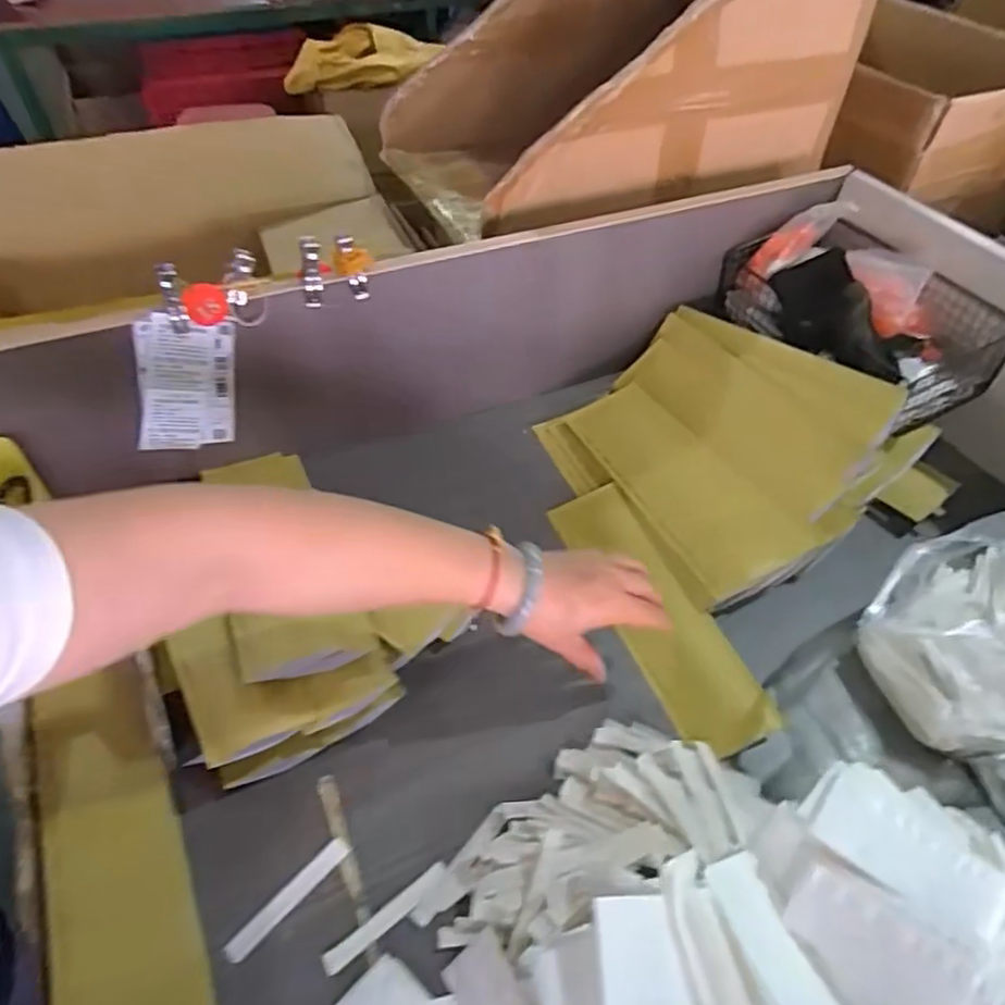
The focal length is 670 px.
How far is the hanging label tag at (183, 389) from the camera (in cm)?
60.5
